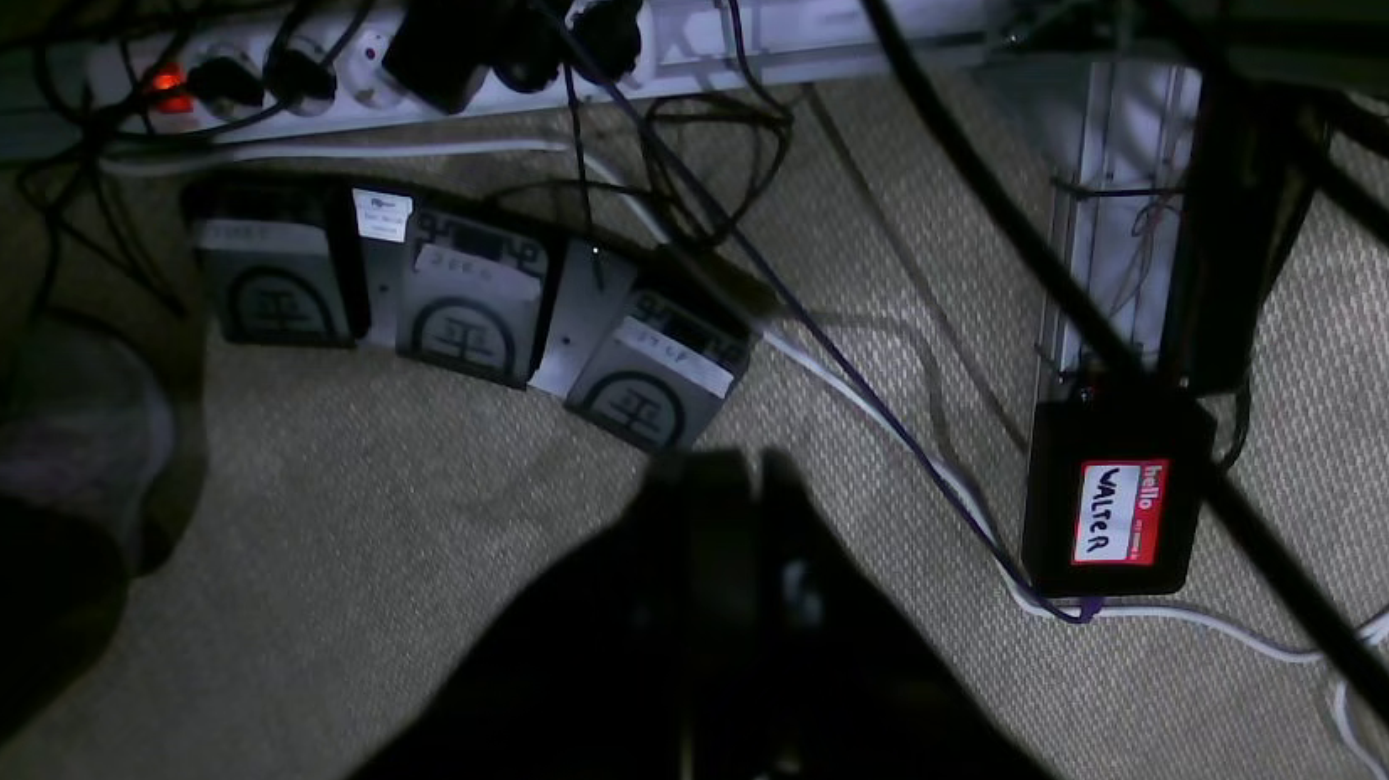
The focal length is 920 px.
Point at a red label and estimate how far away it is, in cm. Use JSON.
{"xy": [1117, 510], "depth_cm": 53.9}
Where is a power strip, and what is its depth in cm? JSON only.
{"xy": [372, 69], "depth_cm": 43.1}
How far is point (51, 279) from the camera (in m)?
0.58
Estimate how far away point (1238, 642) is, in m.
0.69
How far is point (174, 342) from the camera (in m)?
0.60
